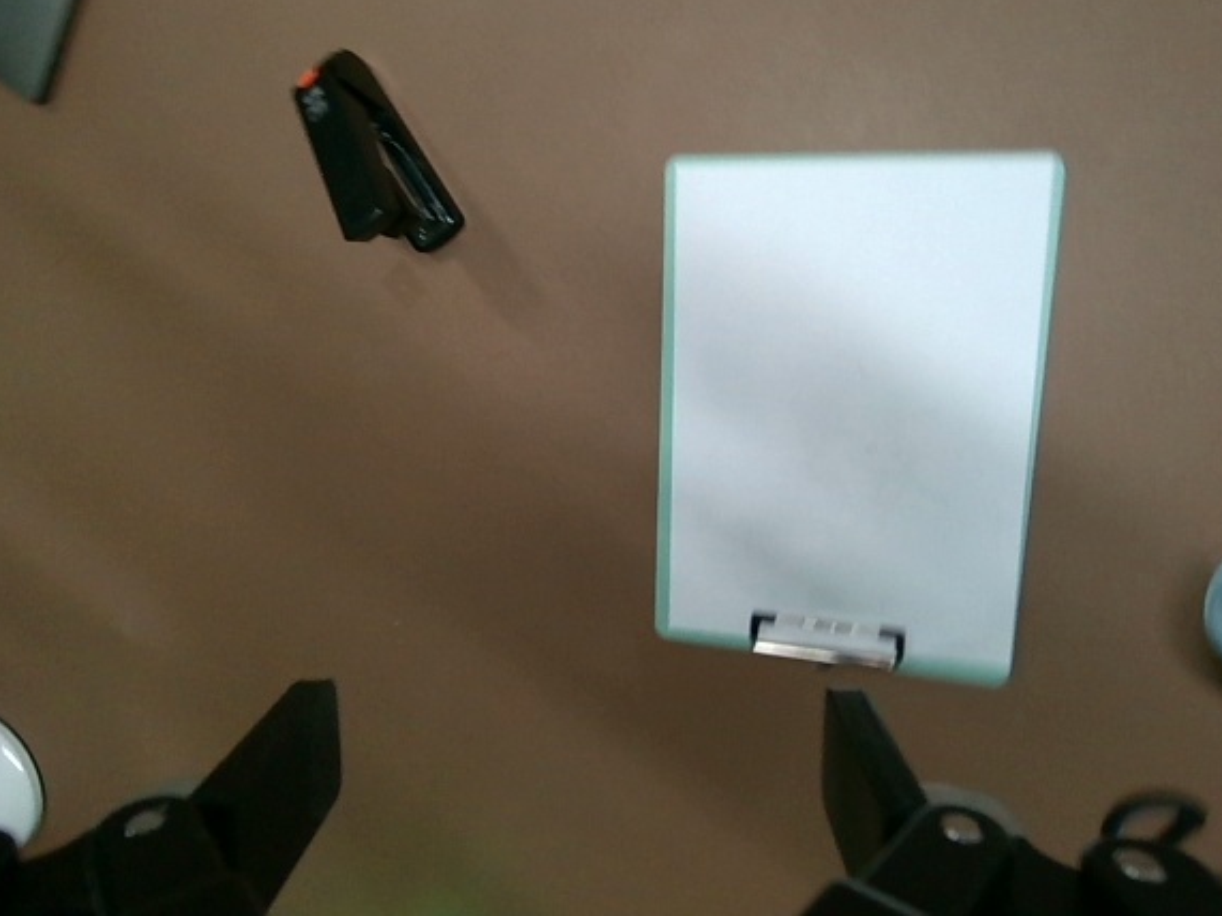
the clipboard est. width	8.7 in.
sensor-to-clipboard distance	19.1 in.
